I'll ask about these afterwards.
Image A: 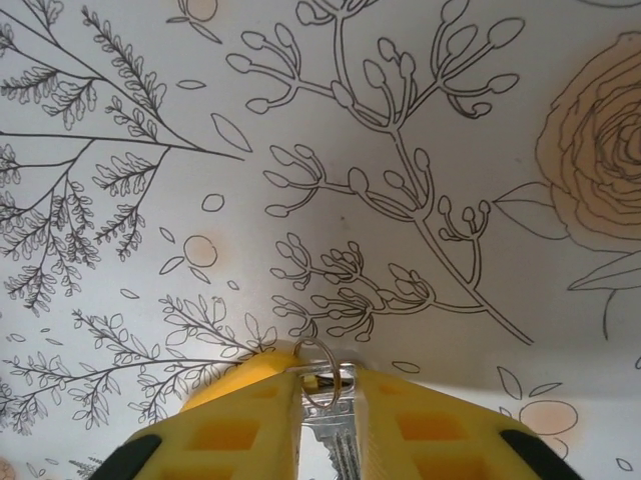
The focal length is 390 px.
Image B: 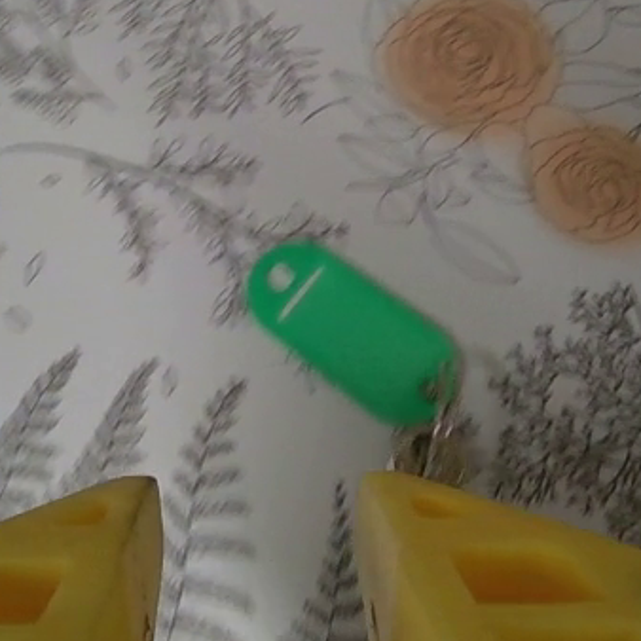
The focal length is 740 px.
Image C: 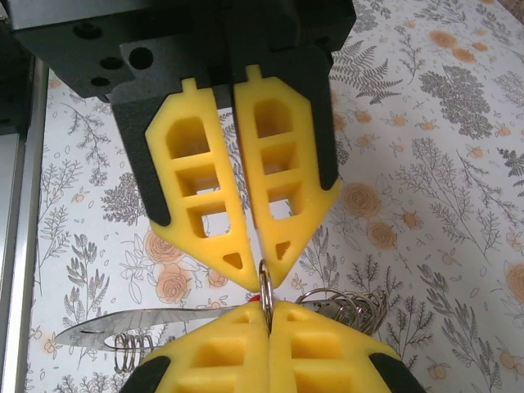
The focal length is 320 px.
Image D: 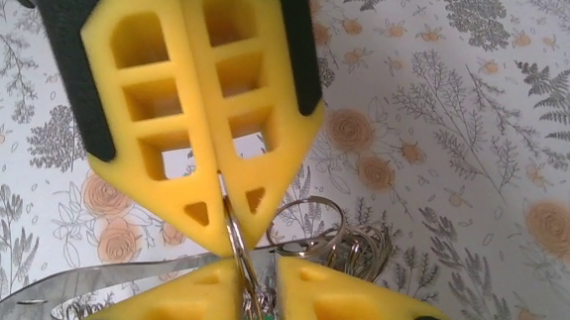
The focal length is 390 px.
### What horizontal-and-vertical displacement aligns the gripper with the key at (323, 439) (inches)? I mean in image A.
Left: 0.0 in; down: 1.1 in.

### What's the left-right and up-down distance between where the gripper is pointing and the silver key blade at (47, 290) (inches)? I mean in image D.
Left: 5.4 in; down: 5.1 in.

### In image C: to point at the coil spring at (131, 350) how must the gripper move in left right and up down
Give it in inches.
Left: 4.1 in; down: 5.5 in.

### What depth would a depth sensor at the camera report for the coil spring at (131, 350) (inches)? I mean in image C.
9.7 in.

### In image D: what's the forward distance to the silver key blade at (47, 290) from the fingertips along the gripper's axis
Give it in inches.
4.5 in.

